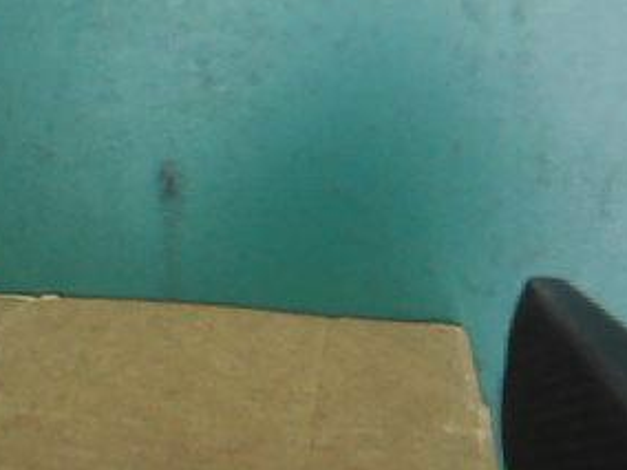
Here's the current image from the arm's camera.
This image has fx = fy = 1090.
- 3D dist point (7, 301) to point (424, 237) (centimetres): 10
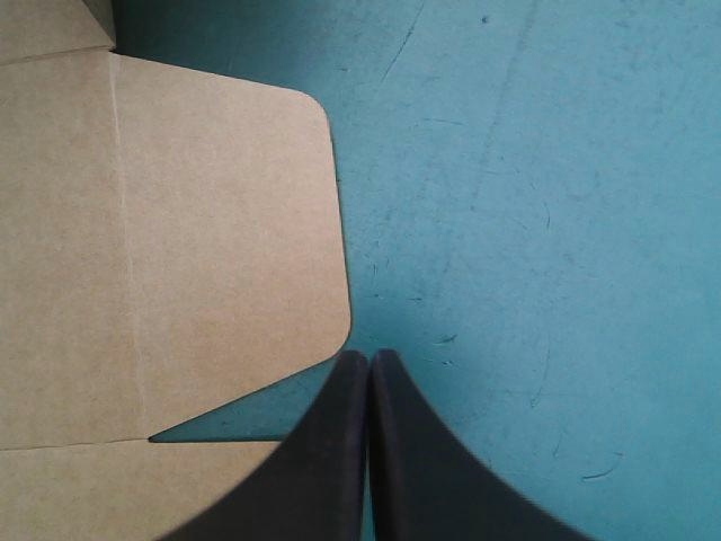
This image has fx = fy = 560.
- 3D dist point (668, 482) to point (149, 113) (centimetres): 29
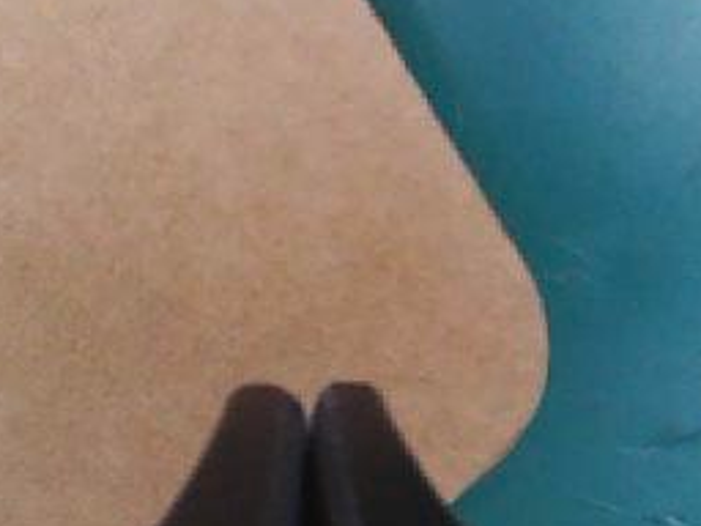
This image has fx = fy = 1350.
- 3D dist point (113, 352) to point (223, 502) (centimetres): 7
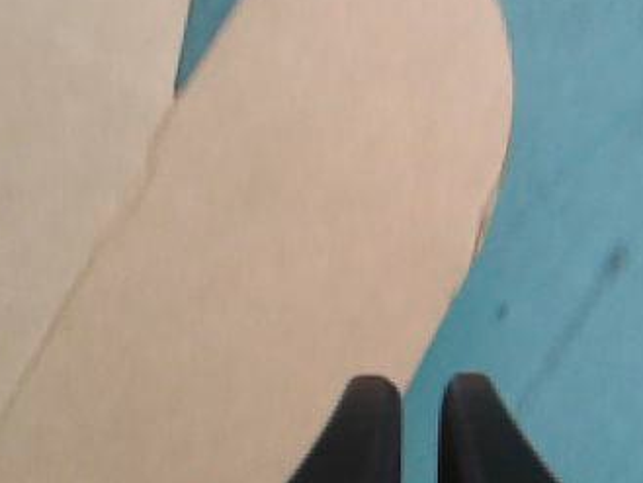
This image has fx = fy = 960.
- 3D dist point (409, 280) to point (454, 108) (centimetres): 5
